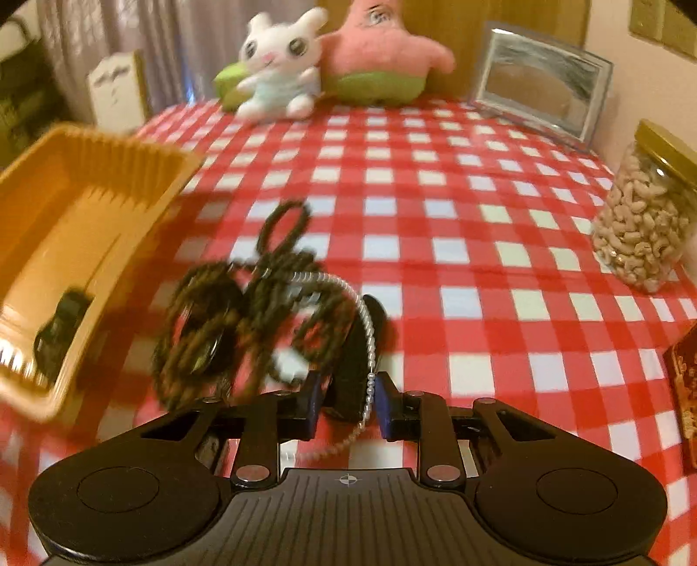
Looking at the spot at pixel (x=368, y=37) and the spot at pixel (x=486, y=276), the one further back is the spot at pixel (x=368, y=37).
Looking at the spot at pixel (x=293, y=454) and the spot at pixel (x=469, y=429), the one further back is the spot at pixel (x=293, y=454).
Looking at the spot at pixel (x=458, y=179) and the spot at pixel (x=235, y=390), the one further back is the spot at pixel (x=458, y=179).
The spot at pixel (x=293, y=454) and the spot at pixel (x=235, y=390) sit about 2.1 inches from each other.
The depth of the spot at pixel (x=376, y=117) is 16.9 inches.
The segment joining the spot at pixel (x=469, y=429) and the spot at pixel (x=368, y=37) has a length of 19.8 inches.
